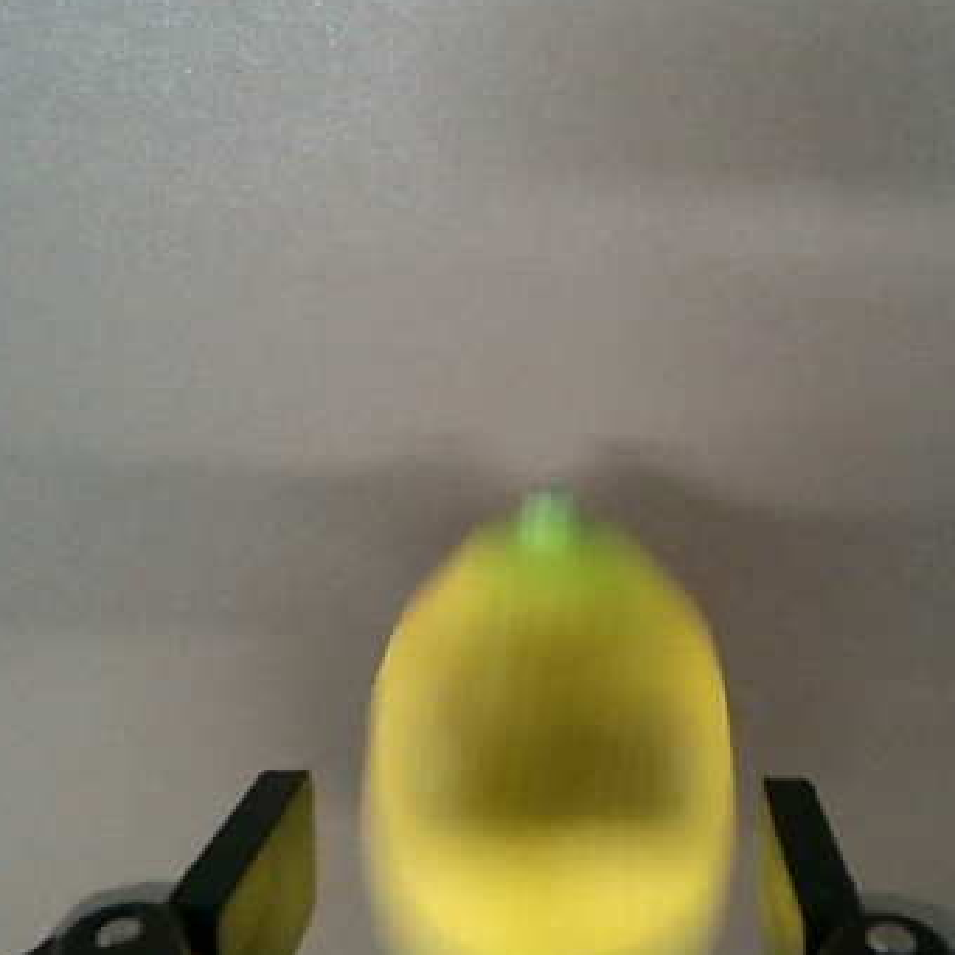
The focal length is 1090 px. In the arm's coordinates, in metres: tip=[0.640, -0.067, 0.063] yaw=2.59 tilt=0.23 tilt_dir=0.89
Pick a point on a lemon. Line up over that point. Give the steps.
Lemon: pixel (549, 771)
Spot straight below the gripper: (535, 856)
Offset right in the image ≈ 0.002 m
Offset up in the image ≈ 0.014 m
Image right, in the arm's axes = (cos(yaw), sin(yaw)) = (cos(2.59), sin(2.59)) = (-0.852, 0.524)
Image up, in the arm's axes = (-sin(yaw), cos(yaw)) = (-0.524, -0.852)
Move = offset right × image right + offset up × image up = 0.002 × (-0.852, 0.524) + 0.014 × (-0.524, -0.852) = (-0.009, -0.011) m
Goal = tip + move = (0.640, -0.067) + (-0.009, -0.011) = (0.631, -0.078) m
Distance to move = √((-0.009)² + (-0.011)²) = 0.014 m
Lined up already (within 0.02 m)? 0.014 < 0.02, so yes
